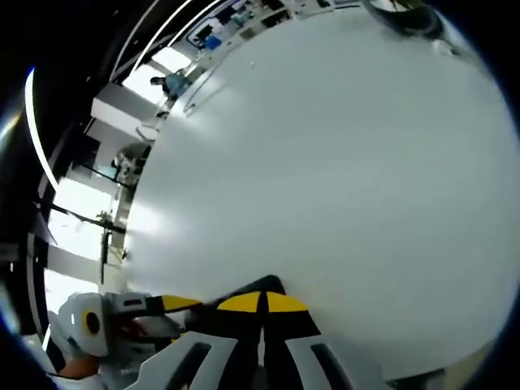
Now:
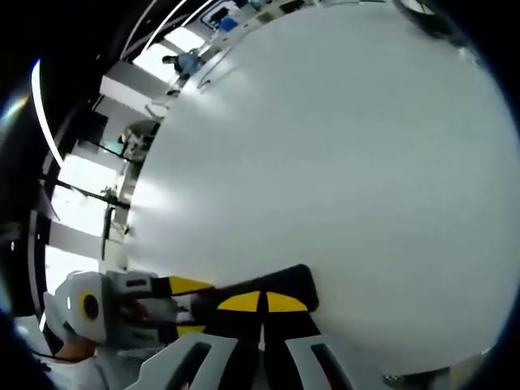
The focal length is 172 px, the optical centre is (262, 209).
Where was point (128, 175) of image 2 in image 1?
[123, 199]
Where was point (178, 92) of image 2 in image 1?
[167, 113]
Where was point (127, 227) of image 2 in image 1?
[125, 251]
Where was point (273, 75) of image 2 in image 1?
[256, 91]
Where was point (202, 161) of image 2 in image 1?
[192, 181]
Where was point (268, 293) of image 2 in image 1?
on the gripper
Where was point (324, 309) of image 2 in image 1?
hidden
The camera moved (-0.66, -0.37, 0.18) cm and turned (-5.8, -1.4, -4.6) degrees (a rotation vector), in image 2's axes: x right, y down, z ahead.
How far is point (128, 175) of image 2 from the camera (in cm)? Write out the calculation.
Match in image 1: (123, 199)
Lens distortion: too large to triangulate
Depth by eye: about 155.3 cm
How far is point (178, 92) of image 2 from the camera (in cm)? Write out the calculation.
Match in image 1: (167, 113)
Lens distortion: too large to triangulate
Depth by eye: about 259.9 cm
